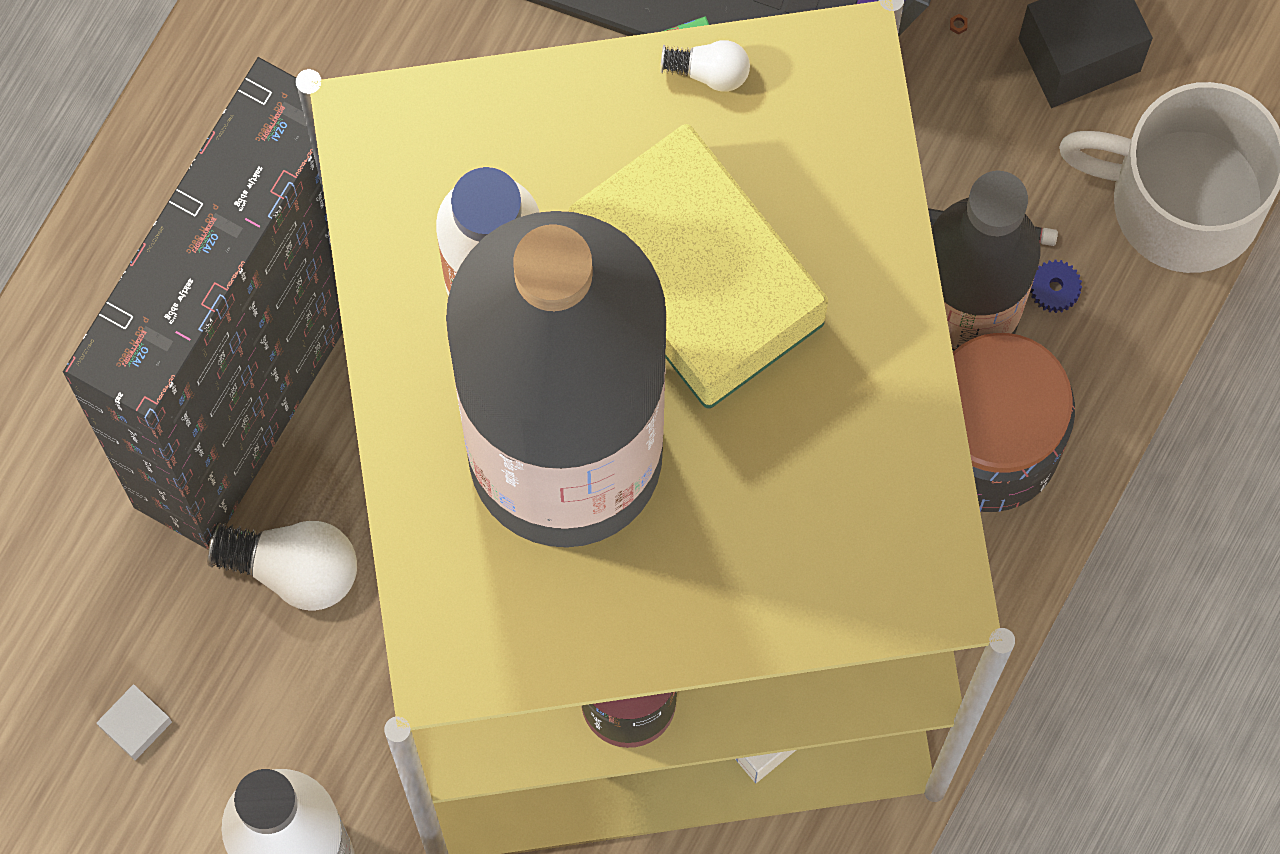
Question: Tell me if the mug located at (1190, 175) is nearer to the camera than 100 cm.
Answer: no

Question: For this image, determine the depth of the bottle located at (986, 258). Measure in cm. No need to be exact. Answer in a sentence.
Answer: The camera is separated from the bottle located at (986, 258) by 220 cm.

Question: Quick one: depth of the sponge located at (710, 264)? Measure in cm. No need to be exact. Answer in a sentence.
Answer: The sponge located at (710, 264) is at a depth of 189 cm.

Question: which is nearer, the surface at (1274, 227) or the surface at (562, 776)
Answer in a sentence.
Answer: Depth-wise, of the surface at (1274, 227) and the surface at (562, 776), the nearer is the surface at (562, 776).

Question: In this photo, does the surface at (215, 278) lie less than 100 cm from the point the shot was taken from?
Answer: no

